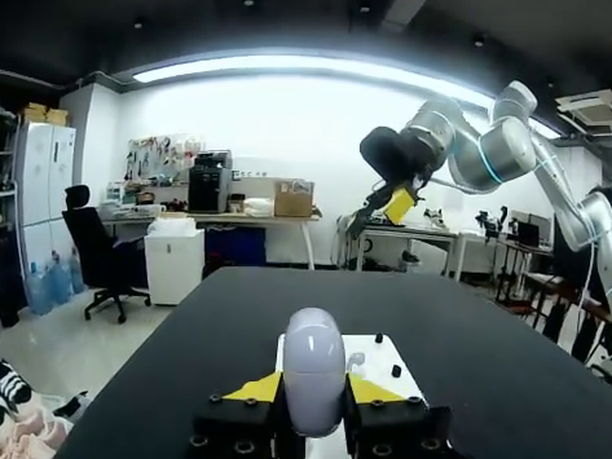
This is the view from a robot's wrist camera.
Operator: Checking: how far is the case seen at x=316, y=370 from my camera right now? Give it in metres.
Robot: 0.085 metres
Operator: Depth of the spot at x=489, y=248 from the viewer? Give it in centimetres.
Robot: 306.8 centimetres
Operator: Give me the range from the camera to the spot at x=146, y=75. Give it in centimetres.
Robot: 253.0 centimetres
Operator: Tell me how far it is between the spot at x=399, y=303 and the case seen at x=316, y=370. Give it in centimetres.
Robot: 48.3 centimetres
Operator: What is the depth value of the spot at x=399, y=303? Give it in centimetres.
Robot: 52.0 centimetres
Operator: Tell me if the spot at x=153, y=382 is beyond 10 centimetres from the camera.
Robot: Yes
